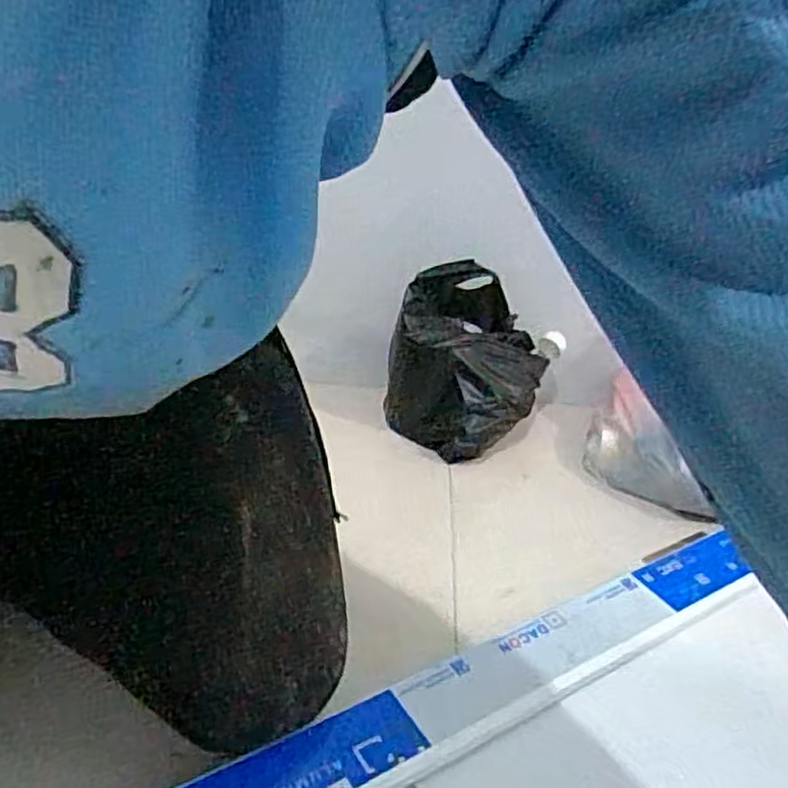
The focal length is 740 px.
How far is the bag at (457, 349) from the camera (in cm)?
88.1
